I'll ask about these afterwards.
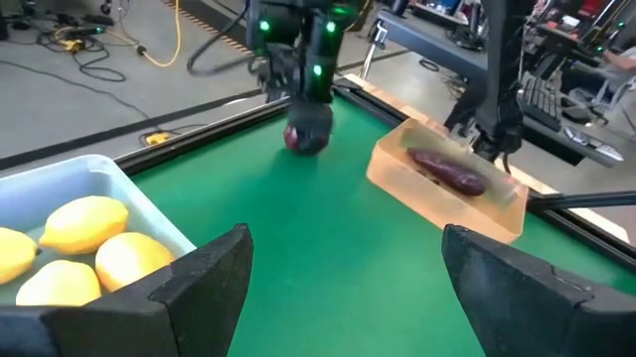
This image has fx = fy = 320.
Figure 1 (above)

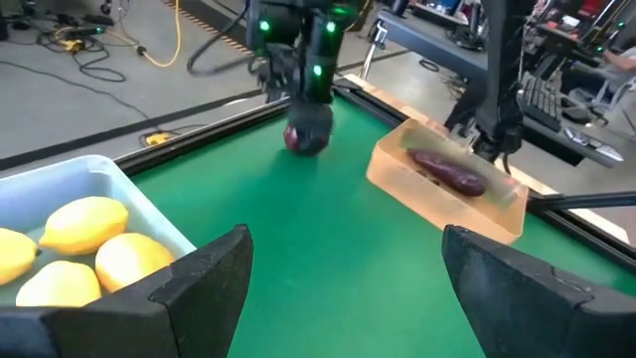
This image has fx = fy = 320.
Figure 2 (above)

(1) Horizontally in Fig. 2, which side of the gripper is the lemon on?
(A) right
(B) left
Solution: (B) left
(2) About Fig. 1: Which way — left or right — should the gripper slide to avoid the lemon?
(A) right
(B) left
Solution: (A) right
